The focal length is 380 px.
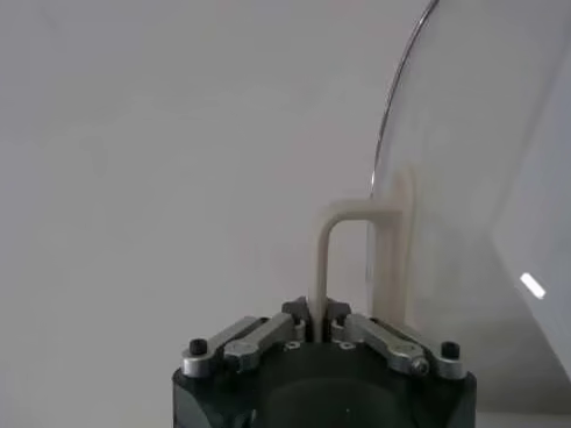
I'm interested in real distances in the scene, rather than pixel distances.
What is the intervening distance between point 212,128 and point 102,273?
307 mm

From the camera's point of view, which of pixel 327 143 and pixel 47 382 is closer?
pixel 327 143

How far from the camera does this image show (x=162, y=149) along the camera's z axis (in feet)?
1.758

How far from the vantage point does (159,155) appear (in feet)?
1.773

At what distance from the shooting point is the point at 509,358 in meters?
0.703

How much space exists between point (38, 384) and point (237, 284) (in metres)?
0.438

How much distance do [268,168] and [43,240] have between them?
370 millimetres

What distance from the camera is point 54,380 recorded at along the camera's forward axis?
709 millimetres

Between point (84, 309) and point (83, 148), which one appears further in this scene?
point (84, 309)

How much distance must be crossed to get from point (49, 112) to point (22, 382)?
52.0cm

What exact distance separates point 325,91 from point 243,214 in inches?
8.72

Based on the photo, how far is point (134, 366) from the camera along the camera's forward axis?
690 millimetres

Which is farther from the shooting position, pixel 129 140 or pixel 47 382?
pixel 47 382

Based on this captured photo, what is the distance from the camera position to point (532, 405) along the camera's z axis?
751mm

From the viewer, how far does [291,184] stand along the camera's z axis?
0.564 metres

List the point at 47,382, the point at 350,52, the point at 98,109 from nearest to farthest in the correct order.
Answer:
the point at 350,52 → the point at 98,109 → the point at 47,382

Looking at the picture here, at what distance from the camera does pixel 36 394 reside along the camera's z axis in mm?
725

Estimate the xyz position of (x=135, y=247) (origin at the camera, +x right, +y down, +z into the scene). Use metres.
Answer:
(-0.236, 0.052, 0.604)

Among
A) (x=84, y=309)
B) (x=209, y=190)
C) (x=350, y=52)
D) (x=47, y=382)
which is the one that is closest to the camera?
(x=350, y=52)

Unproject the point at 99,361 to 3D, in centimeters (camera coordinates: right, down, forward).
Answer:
(-33.5, 26.4, 68.8)

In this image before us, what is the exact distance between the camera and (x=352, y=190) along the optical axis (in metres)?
0.562

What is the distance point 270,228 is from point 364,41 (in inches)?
11.70

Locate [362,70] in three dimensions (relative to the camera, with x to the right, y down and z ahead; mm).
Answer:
(94, -175, 465)
